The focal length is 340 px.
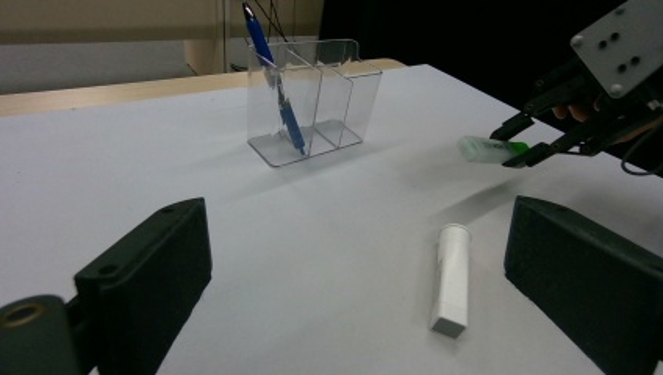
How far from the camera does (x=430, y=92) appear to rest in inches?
22.64

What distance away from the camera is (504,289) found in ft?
0.87

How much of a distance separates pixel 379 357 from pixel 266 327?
7.2cm

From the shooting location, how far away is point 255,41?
302 millimetres

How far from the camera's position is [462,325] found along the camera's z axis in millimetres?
213

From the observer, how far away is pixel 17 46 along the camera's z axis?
6.400ft

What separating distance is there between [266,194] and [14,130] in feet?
0.80

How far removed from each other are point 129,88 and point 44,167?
0.21 meters

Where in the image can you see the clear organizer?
(316, 100)

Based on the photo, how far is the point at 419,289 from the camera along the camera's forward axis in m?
0.25

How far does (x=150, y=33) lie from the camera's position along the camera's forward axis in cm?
148.2

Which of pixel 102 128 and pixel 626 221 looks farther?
pixel 626 221

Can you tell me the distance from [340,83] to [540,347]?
264mm

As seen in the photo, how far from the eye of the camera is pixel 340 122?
35.7cm

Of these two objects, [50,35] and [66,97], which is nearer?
[66,97]

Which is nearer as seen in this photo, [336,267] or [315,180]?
[336,267]

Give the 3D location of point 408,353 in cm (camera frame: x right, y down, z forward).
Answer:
(4.9, 10.4, 21.2)

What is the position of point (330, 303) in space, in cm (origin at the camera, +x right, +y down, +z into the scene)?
(0.0, 7.9, 23.1)
